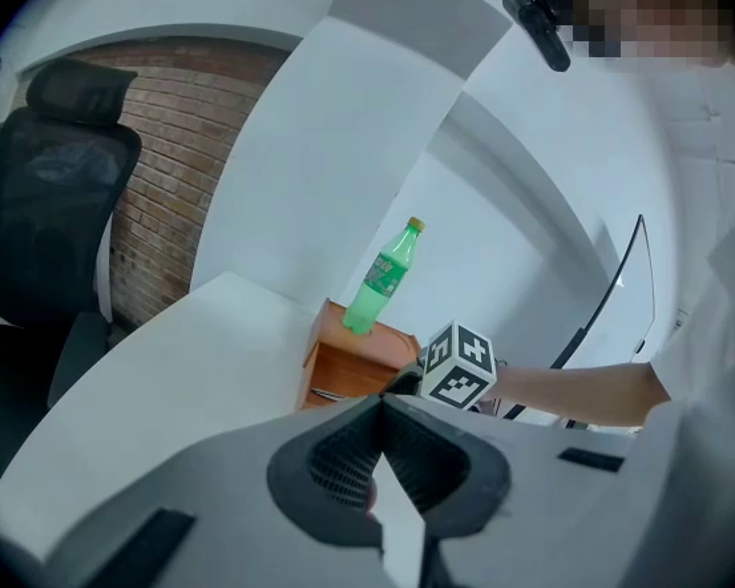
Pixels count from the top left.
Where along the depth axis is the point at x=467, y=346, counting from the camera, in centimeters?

20.6

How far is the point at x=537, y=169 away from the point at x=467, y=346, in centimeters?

67.9

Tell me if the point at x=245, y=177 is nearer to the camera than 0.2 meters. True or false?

False.

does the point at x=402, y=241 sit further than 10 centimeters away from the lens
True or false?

True.

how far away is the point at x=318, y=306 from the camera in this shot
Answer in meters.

0.522

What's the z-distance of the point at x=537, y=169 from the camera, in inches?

18.1

